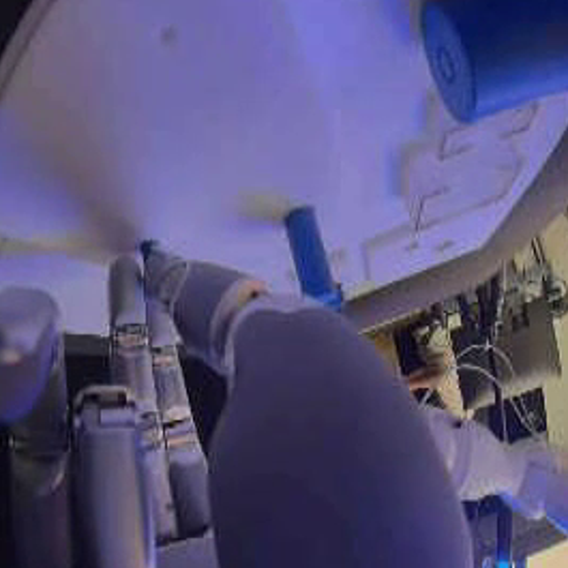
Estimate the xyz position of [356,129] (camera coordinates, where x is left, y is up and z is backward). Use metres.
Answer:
(-0.032, 0.054, -0.122)

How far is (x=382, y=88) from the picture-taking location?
0.346 ft

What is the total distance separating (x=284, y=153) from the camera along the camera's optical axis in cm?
12.1

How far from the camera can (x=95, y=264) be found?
5.06 inches

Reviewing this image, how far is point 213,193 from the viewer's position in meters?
0.126

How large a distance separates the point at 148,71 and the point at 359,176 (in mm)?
111

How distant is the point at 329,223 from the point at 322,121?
0.256 feet

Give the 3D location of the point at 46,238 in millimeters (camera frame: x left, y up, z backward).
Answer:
(100, 21, -97)

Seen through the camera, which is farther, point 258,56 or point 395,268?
point 395,268

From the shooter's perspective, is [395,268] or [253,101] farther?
[395,268]

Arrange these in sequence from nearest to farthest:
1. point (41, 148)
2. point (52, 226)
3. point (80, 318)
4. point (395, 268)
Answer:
point (41, 148) → point (52, 226) → point (80, 318) → point (395, 268)

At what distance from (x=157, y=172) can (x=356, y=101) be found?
0.261ft

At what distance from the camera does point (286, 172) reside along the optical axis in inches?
5.18

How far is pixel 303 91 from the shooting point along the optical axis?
0.098m

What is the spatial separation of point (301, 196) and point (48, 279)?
0.449 feet

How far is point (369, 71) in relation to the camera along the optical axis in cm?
9.8

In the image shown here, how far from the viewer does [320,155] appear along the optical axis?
12.9cm

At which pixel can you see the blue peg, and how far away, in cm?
(309,253), 13.5 cm
